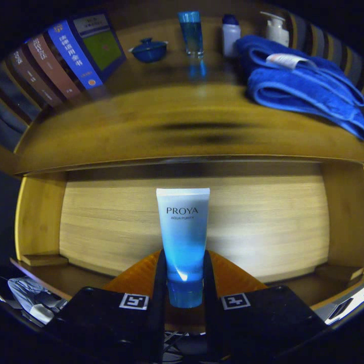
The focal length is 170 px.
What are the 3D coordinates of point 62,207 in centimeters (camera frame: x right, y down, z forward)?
(-24.7, 5.8, 27.5)

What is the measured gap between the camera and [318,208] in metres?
0.208

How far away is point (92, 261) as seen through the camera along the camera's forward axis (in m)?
0.233

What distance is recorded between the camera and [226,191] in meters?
0.242

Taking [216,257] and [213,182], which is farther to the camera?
[213,182]

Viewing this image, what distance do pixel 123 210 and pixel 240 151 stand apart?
8.25 inches

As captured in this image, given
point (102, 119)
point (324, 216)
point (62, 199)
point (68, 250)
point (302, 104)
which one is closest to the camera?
point (302, 104)

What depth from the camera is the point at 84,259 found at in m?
0.236

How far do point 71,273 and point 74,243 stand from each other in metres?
0.072

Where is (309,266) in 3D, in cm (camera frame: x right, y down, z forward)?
(21.3, 16.1, 17.9)

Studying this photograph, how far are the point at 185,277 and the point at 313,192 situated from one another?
0.847 ft

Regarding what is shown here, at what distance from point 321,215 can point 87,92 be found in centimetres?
48.5

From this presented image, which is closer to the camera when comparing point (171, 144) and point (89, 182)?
point (171, 144)

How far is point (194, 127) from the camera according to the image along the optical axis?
147 millimetres

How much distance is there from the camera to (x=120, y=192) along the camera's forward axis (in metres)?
0.267

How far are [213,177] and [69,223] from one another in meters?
0.290

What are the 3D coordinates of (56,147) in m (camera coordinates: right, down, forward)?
(-0.167, -0.054, 0.170)

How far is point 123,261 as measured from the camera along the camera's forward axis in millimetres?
228

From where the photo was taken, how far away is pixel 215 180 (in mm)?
251

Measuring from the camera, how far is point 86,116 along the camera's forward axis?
0.606 feet

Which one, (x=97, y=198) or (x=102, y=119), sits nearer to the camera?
(x=102, y=119)

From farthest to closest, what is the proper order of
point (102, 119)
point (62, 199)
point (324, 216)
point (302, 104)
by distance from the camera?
point (62, 199) > point (324, 216) > point (102, 119) > point (302, 104)

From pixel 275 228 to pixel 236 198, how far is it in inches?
3.28
